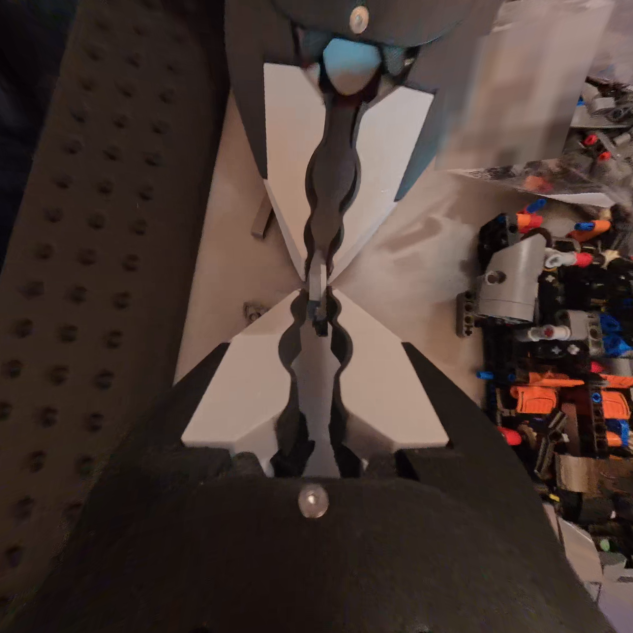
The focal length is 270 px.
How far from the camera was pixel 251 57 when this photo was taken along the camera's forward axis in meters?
0.097

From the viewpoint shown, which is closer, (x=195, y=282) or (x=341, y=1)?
(x=341, y=1)

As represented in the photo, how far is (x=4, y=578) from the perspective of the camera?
0.126 m

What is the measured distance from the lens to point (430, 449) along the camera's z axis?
62mm

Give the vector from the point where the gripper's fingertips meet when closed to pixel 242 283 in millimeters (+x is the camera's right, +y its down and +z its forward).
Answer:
(-49, -7, 21)

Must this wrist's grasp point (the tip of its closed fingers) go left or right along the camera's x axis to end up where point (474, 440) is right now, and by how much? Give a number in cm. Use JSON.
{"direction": "right", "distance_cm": 3.7}

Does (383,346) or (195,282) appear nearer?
(383,346)

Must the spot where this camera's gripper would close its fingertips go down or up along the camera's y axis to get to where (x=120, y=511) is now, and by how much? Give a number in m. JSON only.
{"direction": "down", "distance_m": 0.052}

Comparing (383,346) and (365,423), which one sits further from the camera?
(383,346)

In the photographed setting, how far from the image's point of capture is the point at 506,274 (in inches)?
5.40

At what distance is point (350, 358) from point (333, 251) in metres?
0.077

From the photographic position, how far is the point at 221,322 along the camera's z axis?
0.169 m

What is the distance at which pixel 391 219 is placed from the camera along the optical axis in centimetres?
18.6

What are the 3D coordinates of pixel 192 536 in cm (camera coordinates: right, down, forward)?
(-2.1, 3.7, 4.5)

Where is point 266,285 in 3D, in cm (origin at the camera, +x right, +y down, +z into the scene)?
(-3.3, -2.0, 17.4)

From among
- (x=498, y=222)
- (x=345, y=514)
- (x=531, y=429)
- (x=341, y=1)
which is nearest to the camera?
(x=345, y=514)

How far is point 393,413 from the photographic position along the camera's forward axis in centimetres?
7.0

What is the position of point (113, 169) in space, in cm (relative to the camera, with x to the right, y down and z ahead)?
(-12.0, -8.6, 15.6)

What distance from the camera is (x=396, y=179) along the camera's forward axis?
0.395ft

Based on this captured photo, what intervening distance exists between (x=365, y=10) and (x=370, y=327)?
104 mm

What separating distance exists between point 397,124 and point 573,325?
125 millimetres

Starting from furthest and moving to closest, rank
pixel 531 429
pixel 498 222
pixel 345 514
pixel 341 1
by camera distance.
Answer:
1. pixel 498 222
2. pixel 531 429
3. pixel 341 1
4. pixel 345 514

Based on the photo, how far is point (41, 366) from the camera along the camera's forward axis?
0.458 feet

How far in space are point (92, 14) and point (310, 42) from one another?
18.4 centimetres

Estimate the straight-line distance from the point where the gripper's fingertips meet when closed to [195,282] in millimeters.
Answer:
81

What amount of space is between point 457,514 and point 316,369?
0.407 ft

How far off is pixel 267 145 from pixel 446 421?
4.89 inches
